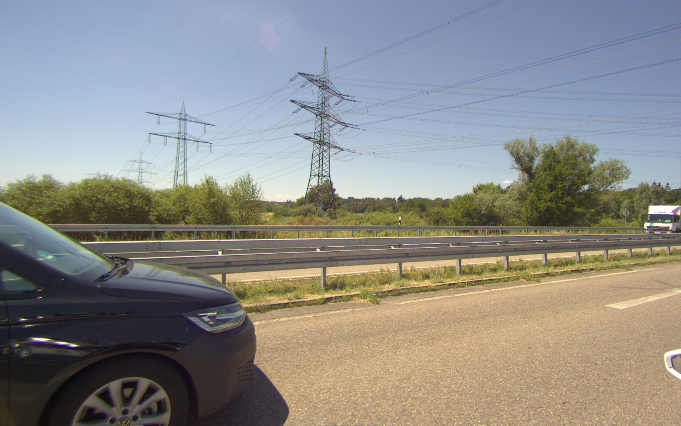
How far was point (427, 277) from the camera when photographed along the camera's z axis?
826 centimetres

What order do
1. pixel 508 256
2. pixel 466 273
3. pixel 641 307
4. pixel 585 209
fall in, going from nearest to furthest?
pixel 641 307 → pixel 466 273 → pixel 508 256 → pixel 585 209

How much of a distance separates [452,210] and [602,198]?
23.0 metres

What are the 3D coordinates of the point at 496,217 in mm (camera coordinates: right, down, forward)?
(24547, 334, 55779)

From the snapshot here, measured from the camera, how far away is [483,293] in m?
6.79

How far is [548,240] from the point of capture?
39.5ft

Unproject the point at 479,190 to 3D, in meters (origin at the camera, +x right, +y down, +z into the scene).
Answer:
(22.91, -4.03, 58.71)

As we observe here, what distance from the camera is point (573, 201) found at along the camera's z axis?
50188 millimetres

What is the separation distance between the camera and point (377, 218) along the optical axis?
48.9 meters

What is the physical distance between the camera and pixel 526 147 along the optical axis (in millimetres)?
57892

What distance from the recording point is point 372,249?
7373mm

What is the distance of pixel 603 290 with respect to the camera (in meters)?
7.41

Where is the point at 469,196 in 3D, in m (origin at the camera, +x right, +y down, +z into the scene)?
(20.52, -2.98, 56.76)

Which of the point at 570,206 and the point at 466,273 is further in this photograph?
the point at 570,206

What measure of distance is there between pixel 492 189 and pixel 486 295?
57.2m

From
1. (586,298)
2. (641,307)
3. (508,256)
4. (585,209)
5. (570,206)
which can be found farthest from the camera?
(585,209)

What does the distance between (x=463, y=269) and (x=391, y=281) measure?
10.2ft

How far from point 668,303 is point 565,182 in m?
55.0

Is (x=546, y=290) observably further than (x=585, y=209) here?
No

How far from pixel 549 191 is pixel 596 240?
4290 centimetres

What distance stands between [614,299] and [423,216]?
1820 inches

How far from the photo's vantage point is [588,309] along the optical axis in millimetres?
5805
